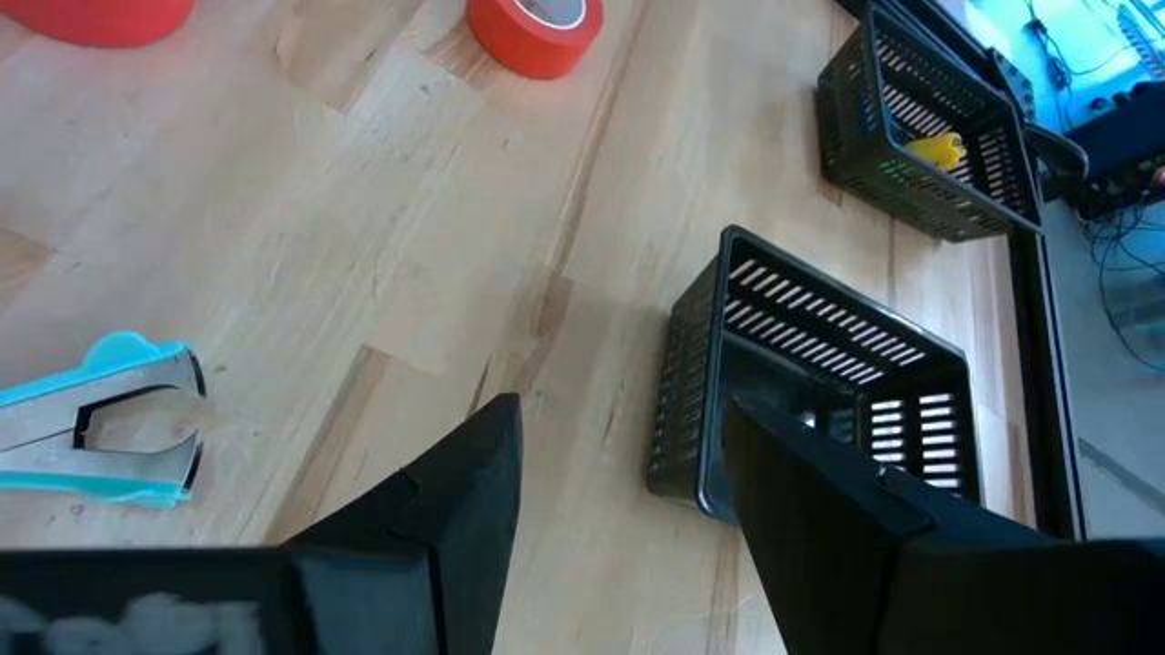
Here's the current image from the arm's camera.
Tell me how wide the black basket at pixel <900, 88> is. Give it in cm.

around 17.1 centimetres

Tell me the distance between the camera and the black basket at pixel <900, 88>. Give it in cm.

around 41.2 centimetres

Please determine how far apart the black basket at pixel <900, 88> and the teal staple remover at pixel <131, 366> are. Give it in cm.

around 46.3 centimetres

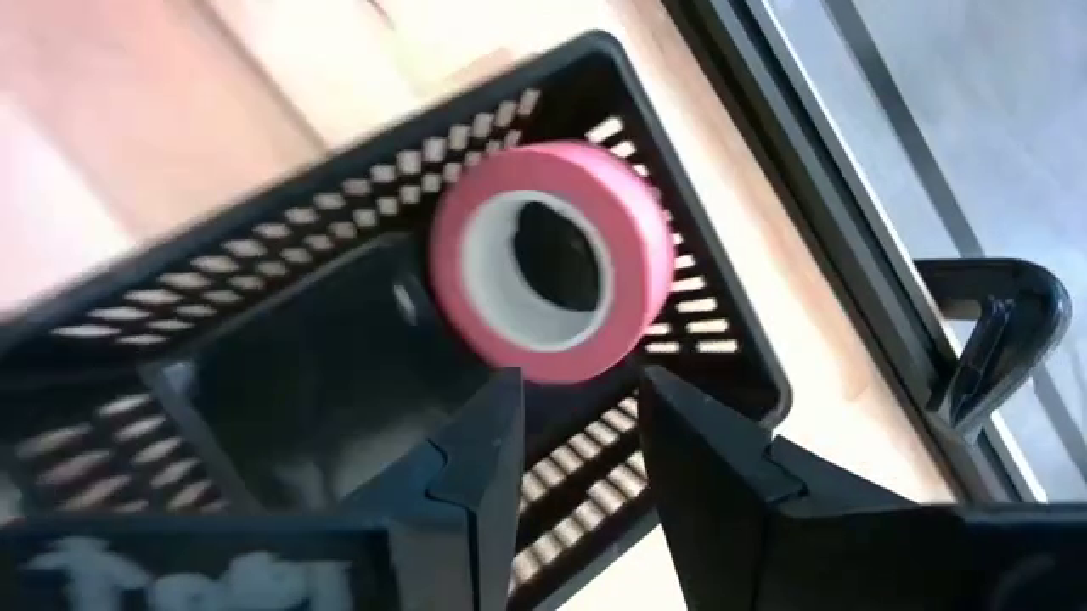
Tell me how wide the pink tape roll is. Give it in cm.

around 6.5 centimetres

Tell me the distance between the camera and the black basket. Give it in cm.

around 15.7 centimetres

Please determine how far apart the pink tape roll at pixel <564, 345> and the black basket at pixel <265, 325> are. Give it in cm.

around 8.6 centimetres

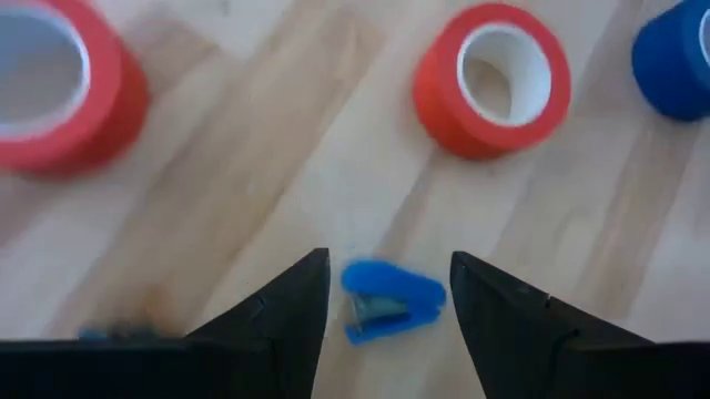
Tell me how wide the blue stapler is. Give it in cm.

around 3.6 centimetres

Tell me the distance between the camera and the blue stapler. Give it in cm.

around 13.6 centimetres

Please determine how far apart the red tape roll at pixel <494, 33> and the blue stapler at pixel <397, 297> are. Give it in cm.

around 11.5 centimetres

